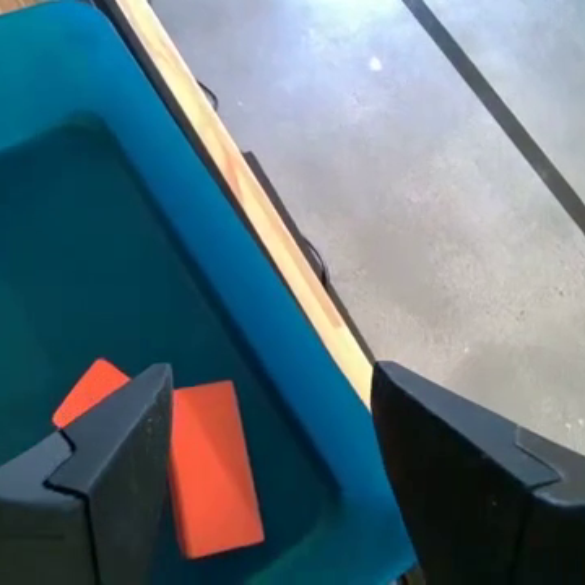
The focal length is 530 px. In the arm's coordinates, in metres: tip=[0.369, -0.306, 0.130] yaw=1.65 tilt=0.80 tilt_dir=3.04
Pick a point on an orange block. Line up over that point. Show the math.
Orange block: at (212, 478)
Spot straight below the gripper: (204, 451)
Offset right in the image ≈ 0.003 m
Offset up in the image ≈ -0.009 m
Image right, in the arm's axes = (cos(yaw), sin(yaw)) = (cos(1.65), sin(1.65)) = (-0.079, 0.997)
Image up, in the arm's axes = (-sin(yaw), cos(yaw)) = (-0.997, -0.079)
Move = offset right × image right + offset up × image up = 0.003 × (-0.079, 0.997) + (-0.009) × (-0.997, -0.079) = (0.009, 0.004) m
Goal = tip + move = (0.369, -0.306) + (0.009, 0.004) = (0.378, -0.302) m
Distance to move = √(0.009² + 0.004²) = 0.010 m
Lined up before the move (within 0.02 m)? 0.010 < 0.02, so yes
